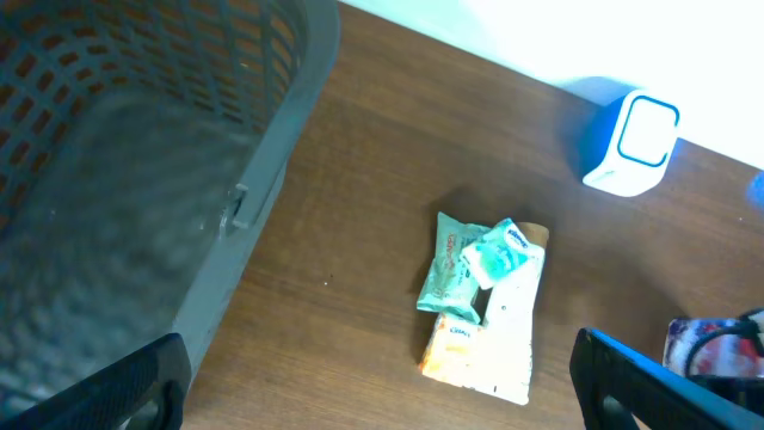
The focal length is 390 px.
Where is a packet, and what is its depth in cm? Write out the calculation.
Location: (494, 256)
Endpoints: (483, 235), (510, 272)
Apparent size = √((510 - 483)² + (272 - 235)²) = 46 px
Real size ≈ 5.1 cm
Depth = focal length · real size / apparent size = 390 · 5.1 / 46 = 43.2 cm
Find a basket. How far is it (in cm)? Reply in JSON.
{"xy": [160, 90], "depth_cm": 44.2}
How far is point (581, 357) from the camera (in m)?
0.09
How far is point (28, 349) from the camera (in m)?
0.38
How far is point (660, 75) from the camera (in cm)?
52.2
